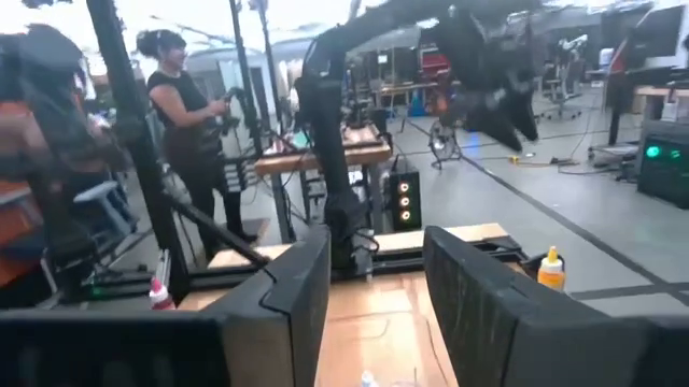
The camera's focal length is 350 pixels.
Between point (123, 291) and point (255, 36), the greater distance from the camera belongs to point (255, 36).
Measured from the camera, point (594, 149) sits behind point (478, 273) by 409 centimeters.
Subtracting the depth of point (383, 346) from that of point (490, 214) gives 251 centimeters.
The z-distance from the camera to point (125, 92) is 64 centimeters.
